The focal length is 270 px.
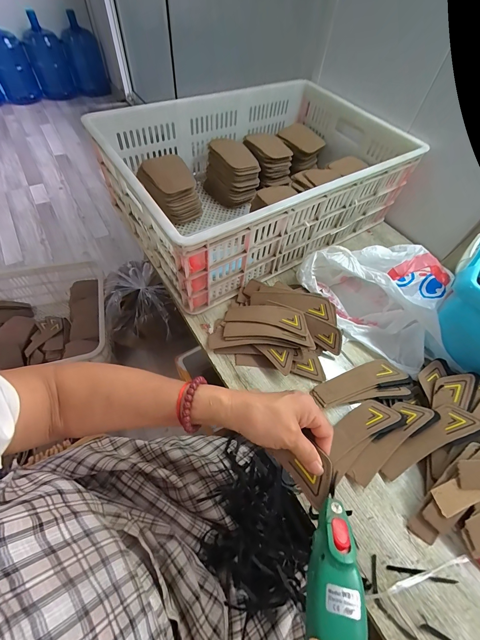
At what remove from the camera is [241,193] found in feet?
2.310

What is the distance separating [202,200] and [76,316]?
66.8cm

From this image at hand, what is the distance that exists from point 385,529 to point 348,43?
3.577 ft

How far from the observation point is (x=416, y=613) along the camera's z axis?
0.323m

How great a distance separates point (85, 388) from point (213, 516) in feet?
0.812

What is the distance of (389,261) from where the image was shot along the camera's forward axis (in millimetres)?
521

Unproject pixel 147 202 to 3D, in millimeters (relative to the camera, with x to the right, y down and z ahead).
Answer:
(-142, -181, 423)

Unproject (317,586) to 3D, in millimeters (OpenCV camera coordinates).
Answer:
(60, 207, 214)

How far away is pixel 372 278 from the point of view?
510mm

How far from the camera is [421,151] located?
0.586 metres

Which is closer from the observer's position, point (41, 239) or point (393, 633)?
point (393, 633)

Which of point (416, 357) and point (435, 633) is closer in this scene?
point (435, 633)

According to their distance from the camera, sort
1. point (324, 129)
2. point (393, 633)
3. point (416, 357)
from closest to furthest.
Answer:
point (393, 633) < point (416, 357) < point (324, 129)

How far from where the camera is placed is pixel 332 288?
60.3 centimetres

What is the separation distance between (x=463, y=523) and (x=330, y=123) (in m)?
0.926

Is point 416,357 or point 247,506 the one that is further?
point 416,357

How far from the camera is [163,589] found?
26.1cm

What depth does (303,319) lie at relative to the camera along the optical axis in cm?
48.0

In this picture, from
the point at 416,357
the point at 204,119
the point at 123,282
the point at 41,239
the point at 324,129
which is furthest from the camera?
the point at 41,239

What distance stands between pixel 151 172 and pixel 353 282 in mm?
561

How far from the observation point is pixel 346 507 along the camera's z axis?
375 mm

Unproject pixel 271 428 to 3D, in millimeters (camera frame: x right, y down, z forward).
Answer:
(30, 102, 258)

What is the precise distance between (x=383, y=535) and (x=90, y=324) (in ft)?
3.303
